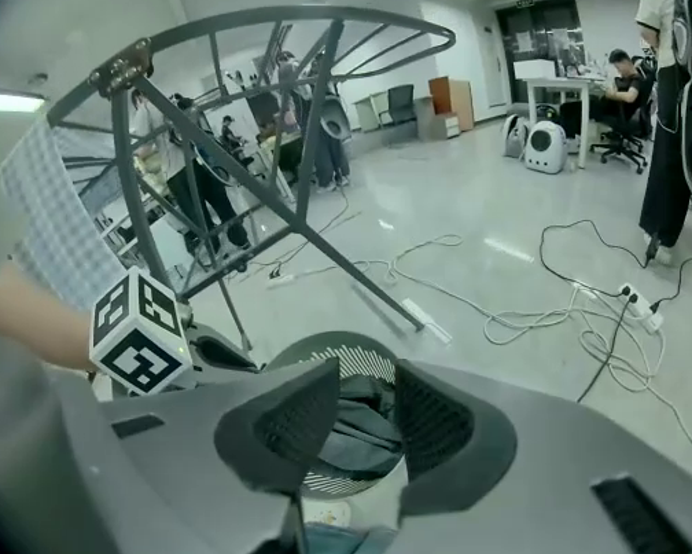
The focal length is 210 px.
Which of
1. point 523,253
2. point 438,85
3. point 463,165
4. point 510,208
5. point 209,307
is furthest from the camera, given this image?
point 438,85

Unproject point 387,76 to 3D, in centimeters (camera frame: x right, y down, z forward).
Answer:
(74.3, -404.0, 303.8)

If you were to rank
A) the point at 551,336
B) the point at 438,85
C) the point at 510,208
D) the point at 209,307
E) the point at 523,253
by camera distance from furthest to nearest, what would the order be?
1. the point at 438,85
2. the point at 209,307
3. the point at 510,208
4. the point at 523,253
5. the point at 551,336

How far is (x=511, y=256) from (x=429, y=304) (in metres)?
0.453

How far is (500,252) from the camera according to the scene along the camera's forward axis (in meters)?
0.793

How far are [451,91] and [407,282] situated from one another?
3.599 m

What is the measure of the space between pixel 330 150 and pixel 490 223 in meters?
1.919

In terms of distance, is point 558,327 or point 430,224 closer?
point 558,327

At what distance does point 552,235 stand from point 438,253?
0.604 meters

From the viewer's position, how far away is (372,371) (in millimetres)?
549

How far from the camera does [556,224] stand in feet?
2.427

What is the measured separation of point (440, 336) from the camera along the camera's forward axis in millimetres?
656

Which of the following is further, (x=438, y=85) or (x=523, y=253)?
(x=438, y=85)

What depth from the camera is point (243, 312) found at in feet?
3.846

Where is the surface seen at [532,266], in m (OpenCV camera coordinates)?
(0.776, -0.033, 0.669)

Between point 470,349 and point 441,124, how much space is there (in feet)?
11.421

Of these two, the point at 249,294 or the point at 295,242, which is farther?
the point at 295,242

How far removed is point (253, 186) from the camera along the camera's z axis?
0.276 m

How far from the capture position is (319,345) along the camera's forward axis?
0.497m

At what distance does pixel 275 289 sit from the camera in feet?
4.007

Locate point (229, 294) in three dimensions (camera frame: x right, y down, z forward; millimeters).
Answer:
(-819, 133, 1389)

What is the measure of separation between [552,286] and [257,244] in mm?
970

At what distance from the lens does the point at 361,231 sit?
1.365 metres
